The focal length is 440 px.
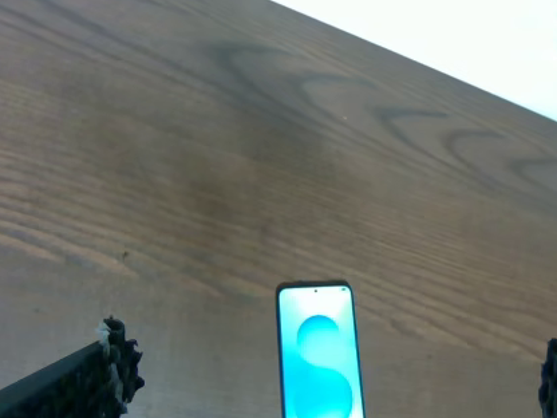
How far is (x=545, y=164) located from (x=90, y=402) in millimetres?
627

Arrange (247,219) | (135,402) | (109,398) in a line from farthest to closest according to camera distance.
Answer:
(247,219)
(135,402)
(109,398)

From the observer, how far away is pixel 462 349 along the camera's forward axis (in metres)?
0.438

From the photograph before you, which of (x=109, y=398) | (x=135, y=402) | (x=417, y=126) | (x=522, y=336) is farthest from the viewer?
(x=417, y=126)

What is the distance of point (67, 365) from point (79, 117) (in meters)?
0.385

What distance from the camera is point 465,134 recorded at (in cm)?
53.6

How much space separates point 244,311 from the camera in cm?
40.1

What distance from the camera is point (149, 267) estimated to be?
39.6cm

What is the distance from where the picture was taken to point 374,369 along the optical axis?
0.410m

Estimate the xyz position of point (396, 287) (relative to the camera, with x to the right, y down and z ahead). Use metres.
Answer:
(0.125, 0.082, 0.444)

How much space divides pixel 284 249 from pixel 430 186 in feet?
0.645

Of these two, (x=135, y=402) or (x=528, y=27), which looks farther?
(x=528, y=27)

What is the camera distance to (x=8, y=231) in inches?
15.00

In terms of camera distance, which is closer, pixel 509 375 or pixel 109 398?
pixel 109 398

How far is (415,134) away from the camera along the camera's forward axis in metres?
0.516

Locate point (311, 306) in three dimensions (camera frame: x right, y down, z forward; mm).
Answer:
(32, 91, 407)

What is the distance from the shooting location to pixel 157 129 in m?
0.440

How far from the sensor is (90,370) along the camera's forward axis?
0.297 ft

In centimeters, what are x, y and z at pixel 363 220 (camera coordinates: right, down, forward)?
(9.2, 1.2, 46.0)

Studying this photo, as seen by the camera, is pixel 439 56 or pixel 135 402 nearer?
pixel 135 402

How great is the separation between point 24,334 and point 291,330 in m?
0.208

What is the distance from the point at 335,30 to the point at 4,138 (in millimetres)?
367

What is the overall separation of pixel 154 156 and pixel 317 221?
6.64 inches
